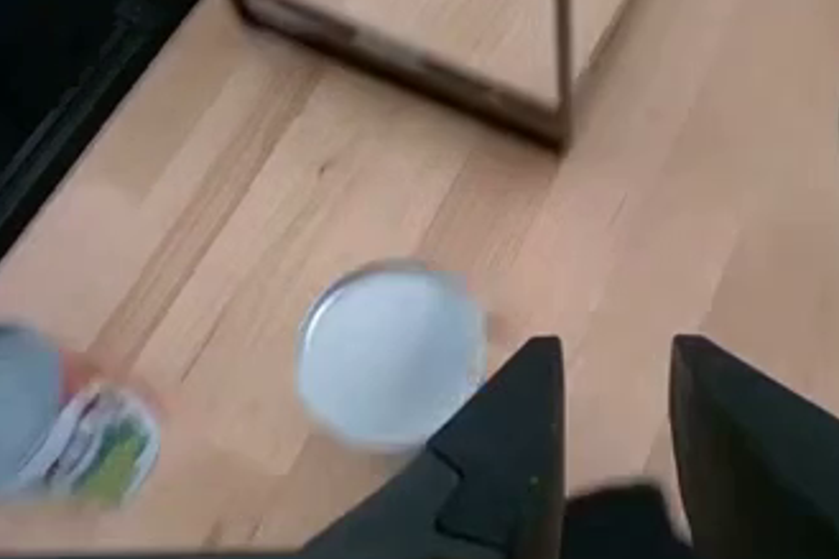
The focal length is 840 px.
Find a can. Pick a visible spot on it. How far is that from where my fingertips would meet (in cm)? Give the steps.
Where the fingertips would meet: at (627, 382), depth ≈ 10.9 cm
Can: at (14, 427), depth ≈ 30.1 cm
Forward = object depth − fingertip depth = 30.1 − 10.9 = 19.2 cm
Right of the fingertips ≈ -20.5 cm
Down from the fingertips ≈ 5.0 cm
Straight-line distance = √(forward² + right² + down²) = √(19.2² + (-20.5)² + 5.0²) = 28.5 cm
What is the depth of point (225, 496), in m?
0.37
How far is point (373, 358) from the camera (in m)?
0.29
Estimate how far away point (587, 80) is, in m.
0.45
